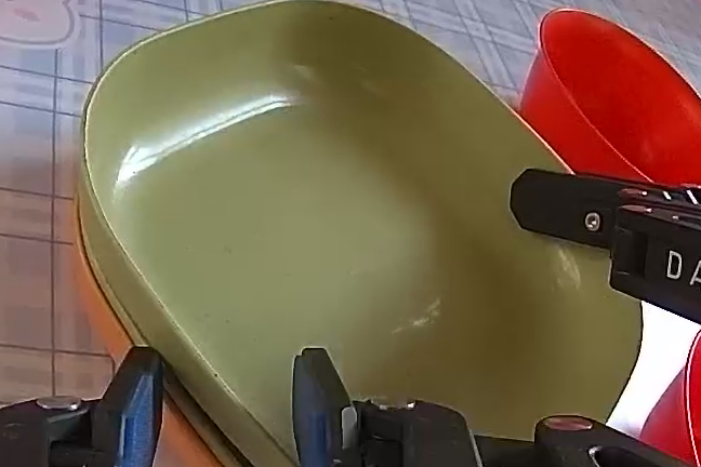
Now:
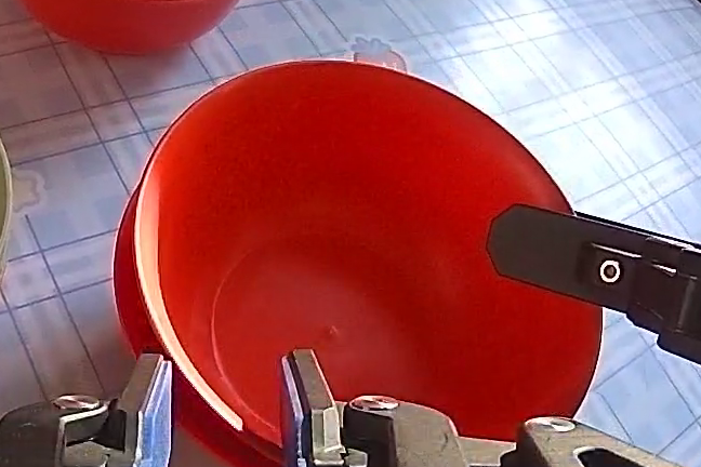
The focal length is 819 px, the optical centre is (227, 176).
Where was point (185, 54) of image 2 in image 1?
hidden
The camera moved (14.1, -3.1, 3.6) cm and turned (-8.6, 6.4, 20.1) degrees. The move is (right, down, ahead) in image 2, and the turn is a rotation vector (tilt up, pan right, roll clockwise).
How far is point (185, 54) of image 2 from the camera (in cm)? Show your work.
In image 1: hidden, so can't triangulate
Estimated depth ~ 29.8 cm
